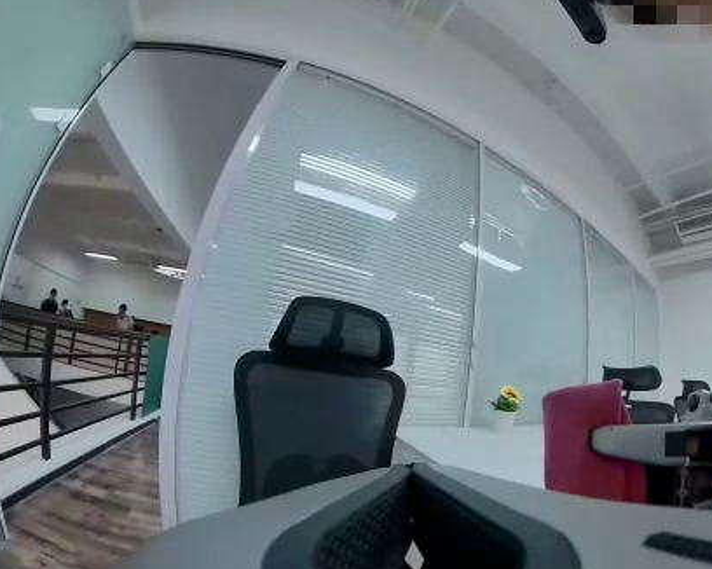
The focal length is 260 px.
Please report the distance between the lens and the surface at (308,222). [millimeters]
roughly 994 mm
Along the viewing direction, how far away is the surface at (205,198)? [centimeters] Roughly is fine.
roughly 310 cm
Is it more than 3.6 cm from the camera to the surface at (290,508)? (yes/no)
yes
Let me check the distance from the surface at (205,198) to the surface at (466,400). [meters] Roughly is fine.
roughly 3.50 m
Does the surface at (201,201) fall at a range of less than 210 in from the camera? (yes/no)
yes
